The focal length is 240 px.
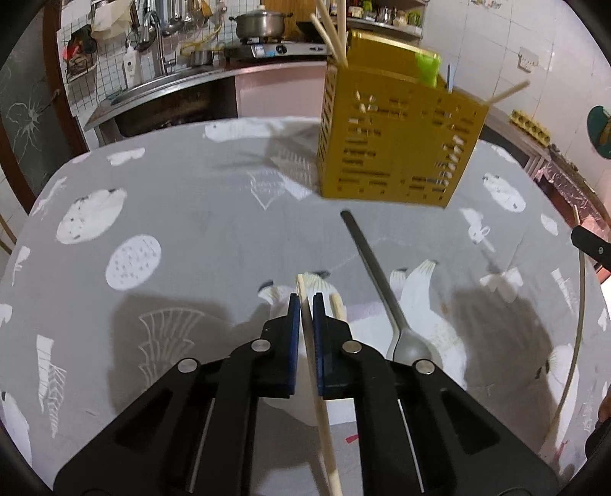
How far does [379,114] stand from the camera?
0.163m

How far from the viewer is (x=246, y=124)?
1.032 feet

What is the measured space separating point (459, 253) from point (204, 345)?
0.760ft

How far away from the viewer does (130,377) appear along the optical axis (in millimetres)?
109

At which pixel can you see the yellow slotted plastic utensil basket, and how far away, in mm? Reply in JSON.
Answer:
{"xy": [397, 145], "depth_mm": 185}

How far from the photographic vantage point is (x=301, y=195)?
9.00 inches

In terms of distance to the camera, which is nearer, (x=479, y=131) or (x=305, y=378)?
(x=305, y=378)

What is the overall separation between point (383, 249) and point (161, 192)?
0.235 meters

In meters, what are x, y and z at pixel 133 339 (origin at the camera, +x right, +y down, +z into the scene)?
(-0.124, 0.070, 0.127)

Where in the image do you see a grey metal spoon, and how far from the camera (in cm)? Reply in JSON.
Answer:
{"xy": [376, 281], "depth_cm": 17.2}

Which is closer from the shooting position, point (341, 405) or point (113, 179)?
point (341, 405)

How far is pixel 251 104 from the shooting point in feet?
2.940

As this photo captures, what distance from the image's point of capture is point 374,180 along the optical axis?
21.5cm

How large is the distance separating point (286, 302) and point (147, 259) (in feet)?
0.411

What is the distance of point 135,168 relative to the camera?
0.828 feet

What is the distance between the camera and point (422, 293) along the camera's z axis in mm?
167

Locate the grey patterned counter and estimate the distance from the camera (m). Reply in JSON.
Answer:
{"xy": [191, 214], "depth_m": 0.204}

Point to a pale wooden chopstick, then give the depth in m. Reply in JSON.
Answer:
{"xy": [323, 427], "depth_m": 0.087}

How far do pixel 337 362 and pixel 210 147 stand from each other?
11.68 inches

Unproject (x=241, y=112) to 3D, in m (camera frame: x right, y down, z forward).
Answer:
(-0.278, -0.567, 0.890)

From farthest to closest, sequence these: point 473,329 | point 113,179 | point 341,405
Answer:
point 113,179, point 473,329, point 341,405
